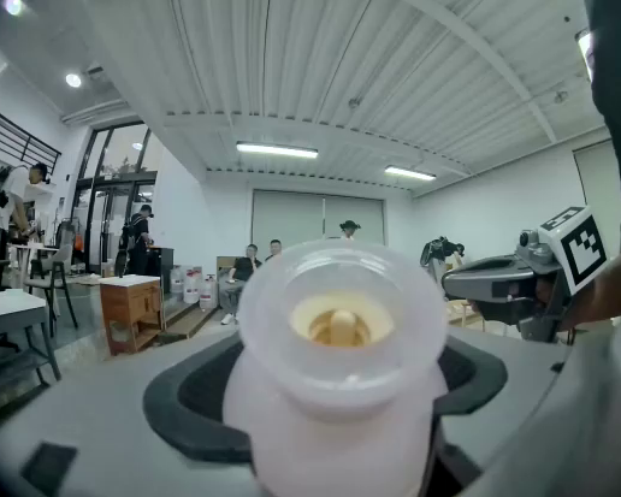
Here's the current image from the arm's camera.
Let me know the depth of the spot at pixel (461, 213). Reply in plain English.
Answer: From where the picture was taken, the spot at pixel (461, 213) is about 10.4 feet away.
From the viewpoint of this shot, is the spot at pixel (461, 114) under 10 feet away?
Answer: Yep
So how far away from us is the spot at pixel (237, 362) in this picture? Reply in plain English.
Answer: The camera is separated from the spot at pixel (237, 362) by 0.3 feet.
